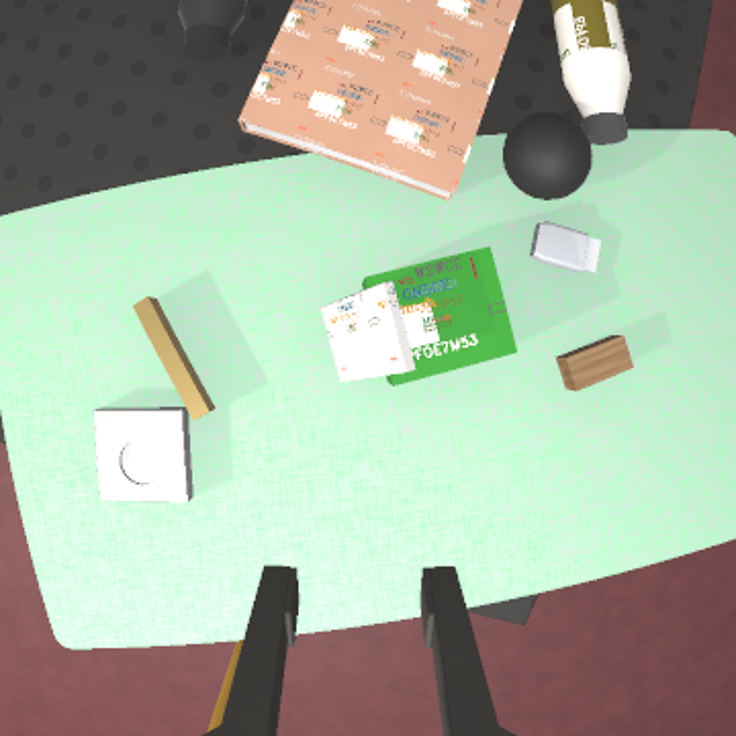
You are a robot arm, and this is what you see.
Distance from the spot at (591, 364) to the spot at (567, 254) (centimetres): 7
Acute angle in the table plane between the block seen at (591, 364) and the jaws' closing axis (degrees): 21
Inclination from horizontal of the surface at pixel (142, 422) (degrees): 1
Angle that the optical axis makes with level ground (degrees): 87
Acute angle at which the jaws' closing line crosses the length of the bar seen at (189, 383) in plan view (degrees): 60
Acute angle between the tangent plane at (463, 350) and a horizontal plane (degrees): 0
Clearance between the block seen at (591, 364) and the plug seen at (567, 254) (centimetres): 4
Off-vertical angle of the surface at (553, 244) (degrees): 89
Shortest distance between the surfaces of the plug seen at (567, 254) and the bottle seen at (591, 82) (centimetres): 6
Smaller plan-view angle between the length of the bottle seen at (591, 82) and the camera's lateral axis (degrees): 87
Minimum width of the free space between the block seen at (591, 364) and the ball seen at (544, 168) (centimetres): 10
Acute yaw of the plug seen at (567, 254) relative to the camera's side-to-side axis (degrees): 13
